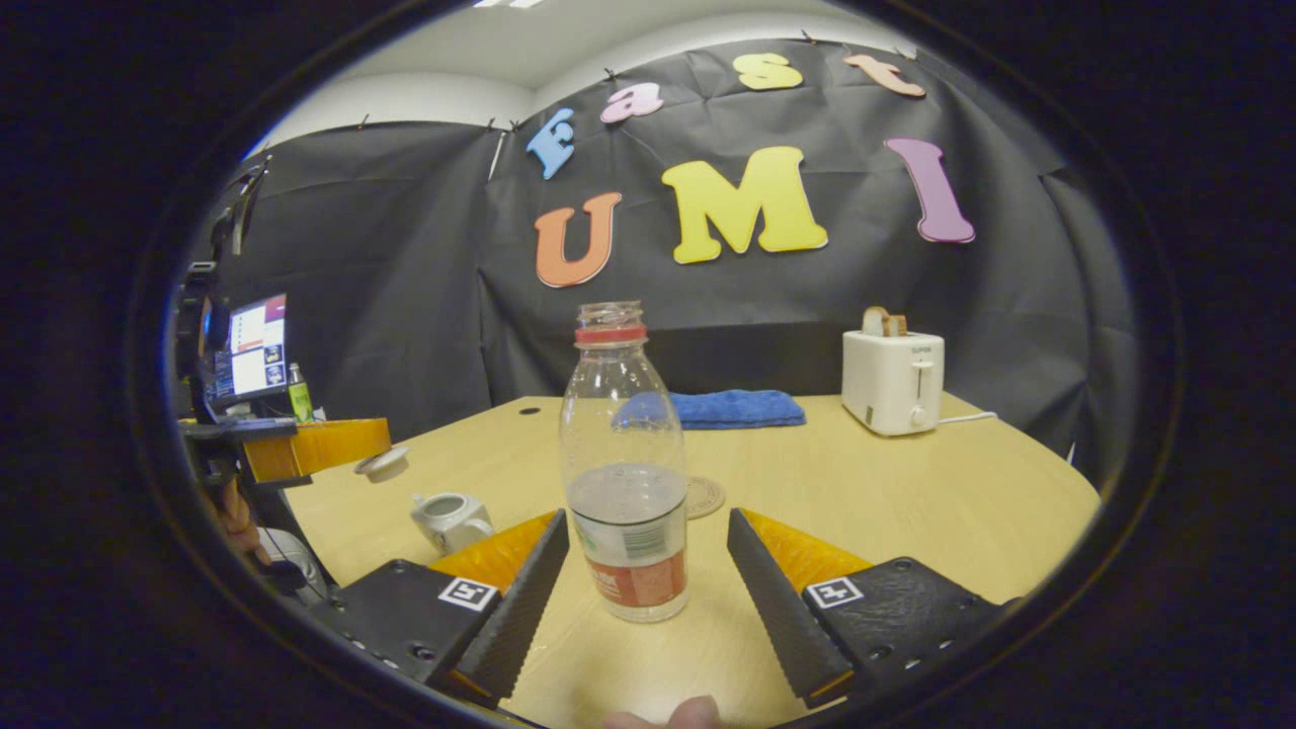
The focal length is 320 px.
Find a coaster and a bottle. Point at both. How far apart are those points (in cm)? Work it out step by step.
Coaster: at (704, 499), depth ~ 32.6 cm
Bottle: at (619, 421), depth ~ 13.6 cm
Offset across the image ~ 15.1 cm
Depth offset = 32.6 - 13.6 = 19.0 cm
Total distance = sqrt(offset across the image**2 + depth offset**2) = sqrt(15.1**2 + 19.0**2) = 24.3 cm
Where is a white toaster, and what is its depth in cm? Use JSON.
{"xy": [893, 366], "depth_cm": 36.2}
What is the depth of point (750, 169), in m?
0.61
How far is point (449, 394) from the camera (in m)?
1.04
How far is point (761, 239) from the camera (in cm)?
63.4
